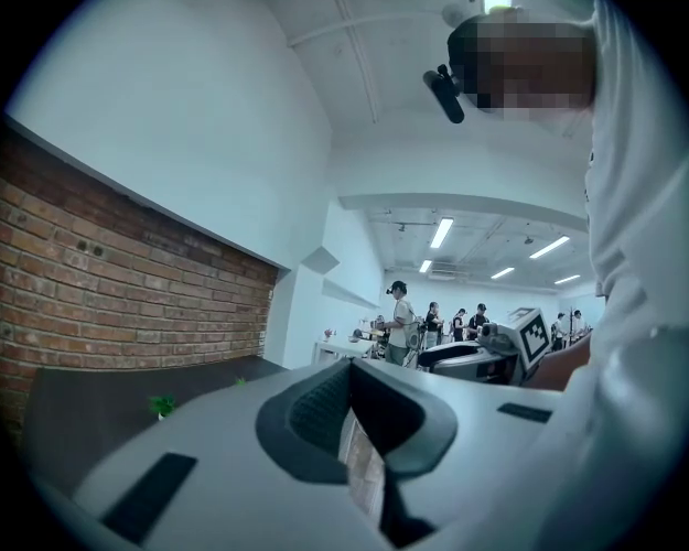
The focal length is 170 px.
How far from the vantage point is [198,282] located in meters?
0.675

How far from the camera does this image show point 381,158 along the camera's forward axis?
1312 millimetres

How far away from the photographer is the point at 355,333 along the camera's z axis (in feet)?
11.257

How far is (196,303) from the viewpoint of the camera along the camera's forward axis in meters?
0.663

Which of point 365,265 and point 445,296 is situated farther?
point 445,296

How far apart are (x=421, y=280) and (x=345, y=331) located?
146.97 inches

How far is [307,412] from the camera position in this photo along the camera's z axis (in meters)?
0.064

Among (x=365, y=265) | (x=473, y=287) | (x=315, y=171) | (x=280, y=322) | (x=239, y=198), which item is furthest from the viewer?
(x=473, y=287)

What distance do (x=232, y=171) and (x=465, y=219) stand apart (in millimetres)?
3743

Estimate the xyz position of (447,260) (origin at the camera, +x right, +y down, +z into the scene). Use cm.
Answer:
(333.7, -48.8, 490.7)

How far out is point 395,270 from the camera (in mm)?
5688

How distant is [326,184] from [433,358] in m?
1.570

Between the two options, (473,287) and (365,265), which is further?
(473,287)

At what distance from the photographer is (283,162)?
37.57 inches

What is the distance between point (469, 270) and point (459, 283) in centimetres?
56.6

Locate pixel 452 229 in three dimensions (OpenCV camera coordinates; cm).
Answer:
(239.4, -102.0, 324.5)

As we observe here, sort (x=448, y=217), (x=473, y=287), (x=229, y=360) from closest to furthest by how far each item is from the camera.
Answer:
(x=229, y=360) → (x=448, y=217) → (x=473, y=287)

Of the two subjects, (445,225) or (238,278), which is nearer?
(238,278)

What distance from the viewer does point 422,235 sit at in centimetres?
359.7

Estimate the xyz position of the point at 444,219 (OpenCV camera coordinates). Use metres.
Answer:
(1.640, -0.915, 2.409)

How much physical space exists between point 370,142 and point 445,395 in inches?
76.22

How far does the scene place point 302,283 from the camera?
124.5cm

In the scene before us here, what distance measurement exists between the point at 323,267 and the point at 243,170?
36.39 inches
